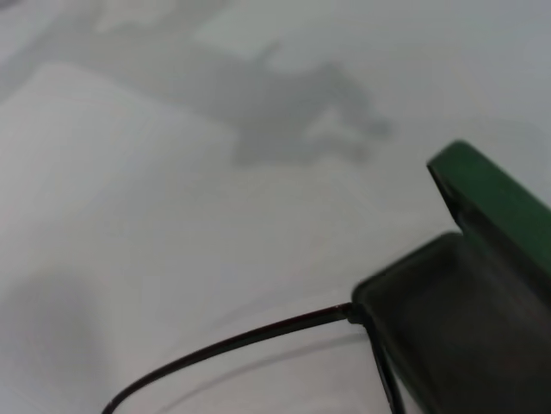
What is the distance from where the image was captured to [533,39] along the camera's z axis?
0.348 meters

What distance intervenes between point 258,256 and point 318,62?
0.508 ft

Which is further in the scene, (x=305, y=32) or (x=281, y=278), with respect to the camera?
(x=305, y=32)

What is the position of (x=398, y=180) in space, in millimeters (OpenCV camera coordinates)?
(71, -17, 316)

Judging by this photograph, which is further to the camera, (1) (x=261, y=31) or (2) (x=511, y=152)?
(1) (x=261, y=31)

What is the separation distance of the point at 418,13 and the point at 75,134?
273mm

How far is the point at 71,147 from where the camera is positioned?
0.401 m

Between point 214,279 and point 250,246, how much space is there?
0.094 feet

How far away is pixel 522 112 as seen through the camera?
1.055ft

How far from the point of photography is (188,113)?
0.386m

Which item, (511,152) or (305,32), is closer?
(511,152)

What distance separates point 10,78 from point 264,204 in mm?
284

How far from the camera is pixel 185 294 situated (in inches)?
12.05

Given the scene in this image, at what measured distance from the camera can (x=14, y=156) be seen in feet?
1.344

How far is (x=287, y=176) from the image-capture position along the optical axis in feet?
1.108

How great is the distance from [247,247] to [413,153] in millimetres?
118

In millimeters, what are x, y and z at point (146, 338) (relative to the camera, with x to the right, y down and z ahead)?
(-76, 73, 295)

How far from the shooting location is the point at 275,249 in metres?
0.309

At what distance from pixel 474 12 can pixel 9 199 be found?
1.174 ft

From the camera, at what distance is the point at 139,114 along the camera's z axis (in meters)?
0.400

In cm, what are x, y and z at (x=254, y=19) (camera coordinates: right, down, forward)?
(-2.1, -15.0, 41.7)
